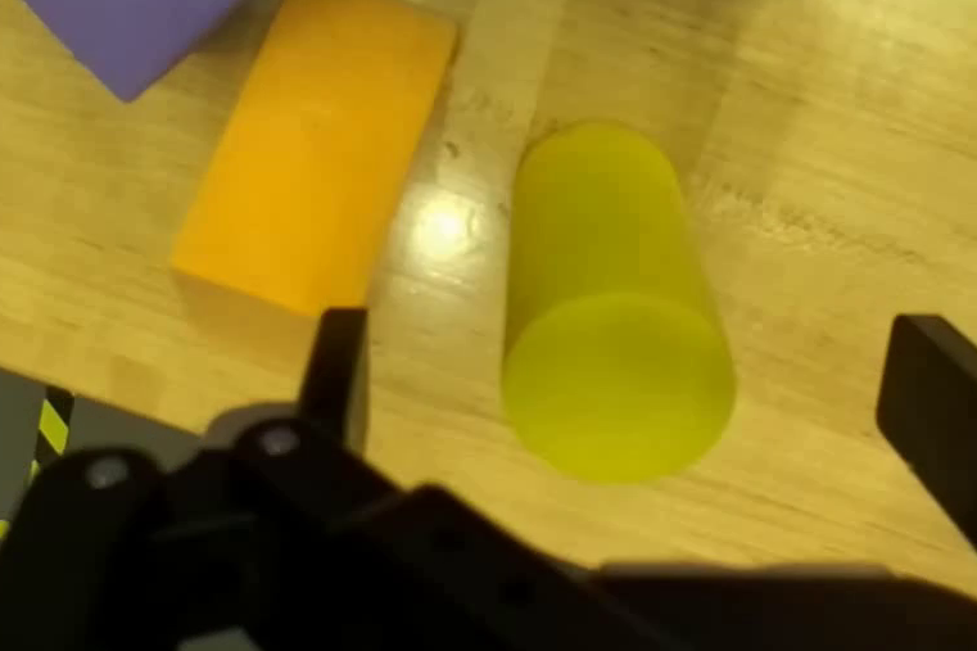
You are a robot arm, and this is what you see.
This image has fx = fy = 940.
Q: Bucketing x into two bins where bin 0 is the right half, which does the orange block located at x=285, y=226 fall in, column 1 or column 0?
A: Column 1
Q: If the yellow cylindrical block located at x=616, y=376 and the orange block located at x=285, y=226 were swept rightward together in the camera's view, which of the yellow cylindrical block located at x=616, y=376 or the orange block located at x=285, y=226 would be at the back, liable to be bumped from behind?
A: The orange block
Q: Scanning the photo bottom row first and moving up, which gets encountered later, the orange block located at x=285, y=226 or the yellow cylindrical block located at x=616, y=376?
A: The orange block
